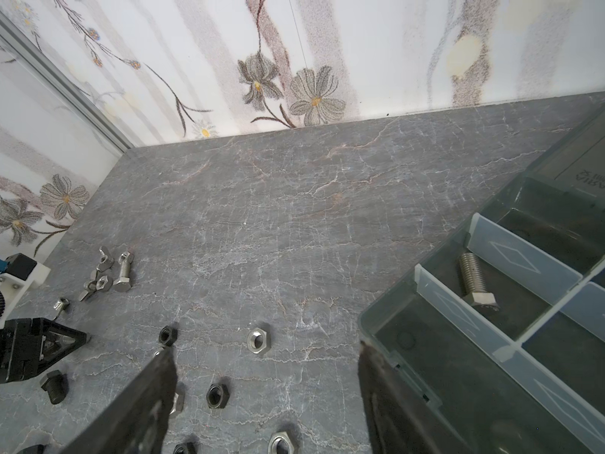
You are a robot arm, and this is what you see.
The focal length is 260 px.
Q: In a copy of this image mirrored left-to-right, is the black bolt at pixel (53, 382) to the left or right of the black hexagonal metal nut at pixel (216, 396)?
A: Right
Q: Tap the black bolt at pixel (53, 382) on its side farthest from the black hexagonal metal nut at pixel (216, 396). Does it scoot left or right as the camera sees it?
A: Right
